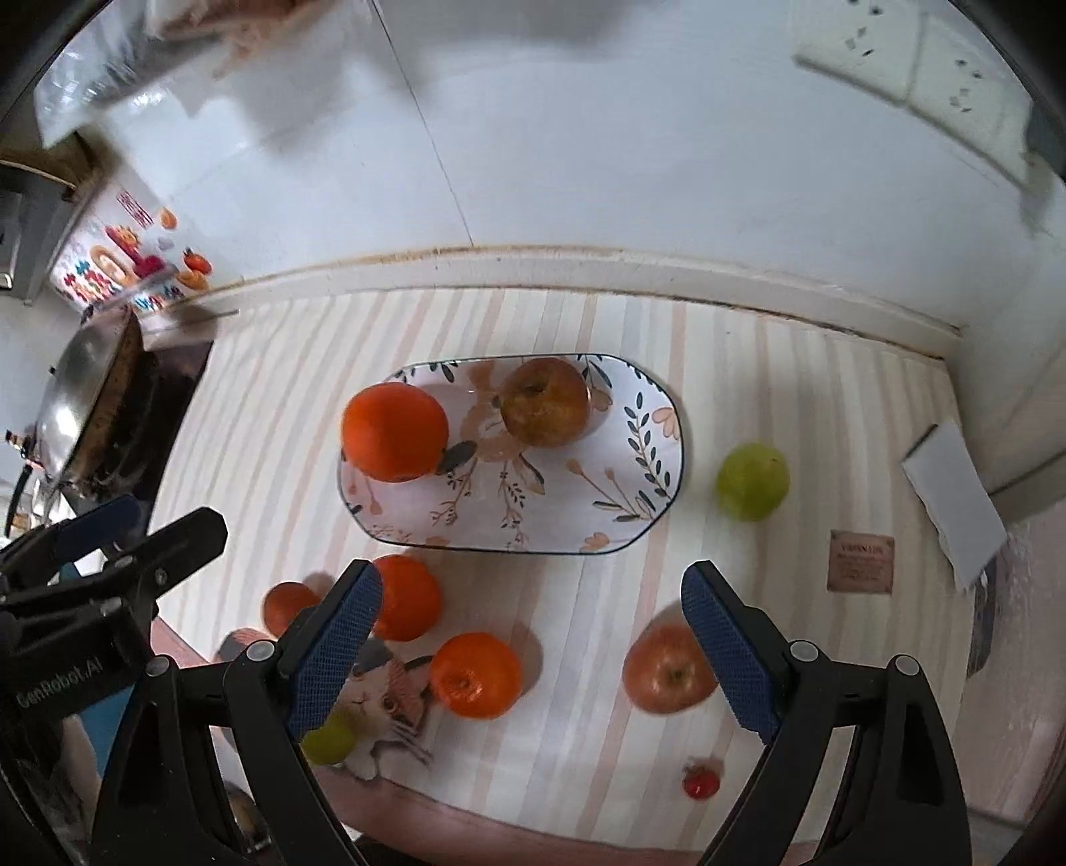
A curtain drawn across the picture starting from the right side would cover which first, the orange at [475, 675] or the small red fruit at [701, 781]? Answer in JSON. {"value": "the small red fruit"}
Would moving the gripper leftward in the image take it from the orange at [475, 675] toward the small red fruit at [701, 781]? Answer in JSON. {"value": "no"}
